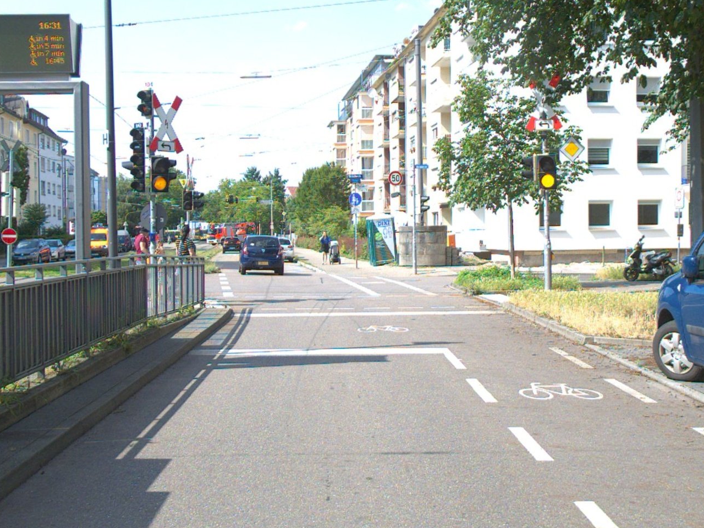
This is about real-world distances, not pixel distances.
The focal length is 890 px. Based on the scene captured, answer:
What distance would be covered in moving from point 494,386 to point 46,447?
15.1 feet

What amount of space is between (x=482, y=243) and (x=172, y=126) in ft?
102

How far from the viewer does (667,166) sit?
4147 centimetres

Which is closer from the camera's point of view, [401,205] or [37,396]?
[37,396]

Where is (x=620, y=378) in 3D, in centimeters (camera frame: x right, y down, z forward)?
(285, 115, 942)

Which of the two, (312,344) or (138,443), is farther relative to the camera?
(312,344)

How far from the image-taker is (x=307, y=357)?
11.0m

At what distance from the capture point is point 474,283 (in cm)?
2229

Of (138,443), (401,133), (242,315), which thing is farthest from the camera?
(401,133)

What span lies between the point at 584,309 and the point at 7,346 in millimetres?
10114

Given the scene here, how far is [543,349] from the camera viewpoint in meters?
11.6

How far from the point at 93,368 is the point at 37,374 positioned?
32.4 inches

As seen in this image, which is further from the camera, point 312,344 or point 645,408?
point 312,344

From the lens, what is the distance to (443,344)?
12.2m

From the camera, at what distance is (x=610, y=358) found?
35.2ft

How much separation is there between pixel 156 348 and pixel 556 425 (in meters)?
5.61

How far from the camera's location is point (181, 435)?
6767mm

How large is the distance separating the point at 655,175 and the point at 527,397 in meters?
36.4

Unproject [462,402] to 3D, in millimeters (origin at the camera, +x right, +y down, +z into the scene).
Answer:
(1003, 1192, 8067)

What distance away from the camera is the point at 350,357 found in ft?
35.5

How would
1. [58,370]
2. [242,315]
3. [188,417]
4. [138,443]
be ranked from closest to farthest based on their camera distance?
[138,443] < [188,417] < [58,370] < [242,315]

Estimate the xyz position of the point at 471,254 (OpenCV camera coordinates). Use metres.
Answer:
(6.10, -0.45, 45.23)

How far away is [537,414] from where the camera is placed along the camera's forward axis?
7.52 m
